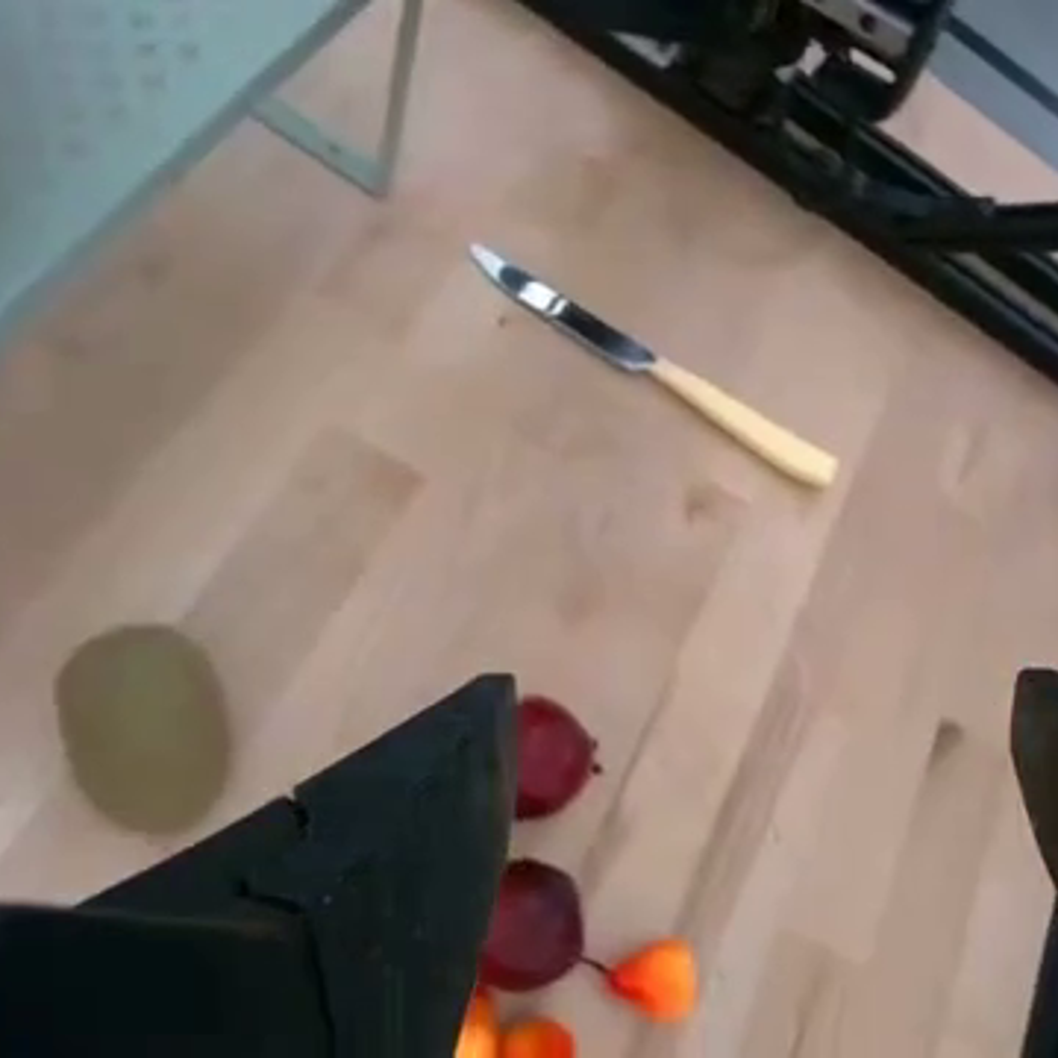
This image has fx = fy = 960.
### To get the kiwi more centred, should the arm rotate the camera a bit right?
no

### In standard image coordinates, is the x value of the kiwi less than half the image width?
yes

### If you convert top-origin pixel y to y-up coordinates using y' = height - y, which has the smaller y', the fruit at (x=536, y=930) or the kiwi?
the fruit

